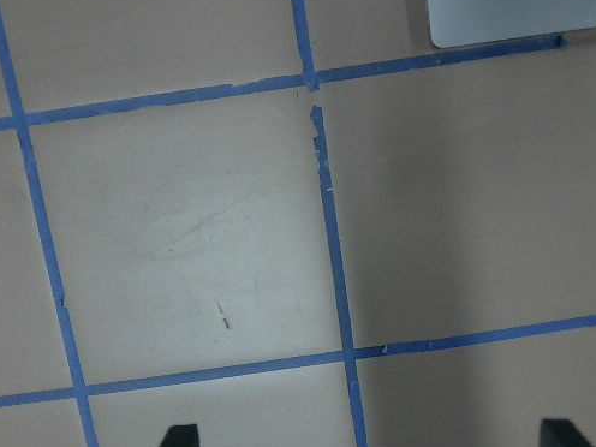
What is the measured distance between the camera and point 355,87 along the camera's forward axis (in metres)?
0.451

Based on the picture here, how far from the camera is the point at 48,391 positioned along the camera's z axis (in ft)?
1.674

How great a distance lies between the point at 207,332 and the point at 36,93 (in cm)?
24.4

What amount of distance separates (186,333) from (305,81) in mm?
241

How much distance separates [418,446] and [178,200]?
12.23 inches

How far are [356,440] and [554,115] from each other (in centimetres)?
33.3

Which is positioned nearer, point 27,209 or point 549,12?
point 549,12

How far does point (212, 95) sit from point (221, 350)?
220mm

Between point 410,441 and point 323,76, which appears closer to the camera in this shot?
point 323,76

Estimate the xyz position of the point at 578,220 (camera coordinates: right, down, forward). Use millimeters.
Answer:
(238, -3, 461)

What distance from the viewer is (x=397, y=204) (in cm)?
46.6

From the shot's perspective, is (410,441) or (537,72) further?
(410,441)

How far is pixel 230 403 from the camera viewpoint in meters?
0.505

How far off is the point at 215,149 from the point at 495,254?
25.3cm

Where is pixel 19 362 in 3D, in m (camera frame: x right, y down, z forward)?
(-0.248, 0.124, 0.506)

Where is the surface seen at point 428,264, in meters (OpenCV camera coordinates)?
(0.112, 0.036, 0.474)

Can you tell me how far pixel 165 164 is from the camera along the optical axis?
47.0 cm

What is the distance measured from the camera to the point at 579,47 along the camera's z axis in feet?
1.431

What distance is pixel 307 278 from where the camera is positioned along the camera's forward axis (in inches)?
18.95

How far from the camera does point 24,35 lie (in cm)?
45.6

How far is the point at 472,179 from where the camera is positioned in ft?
1.507
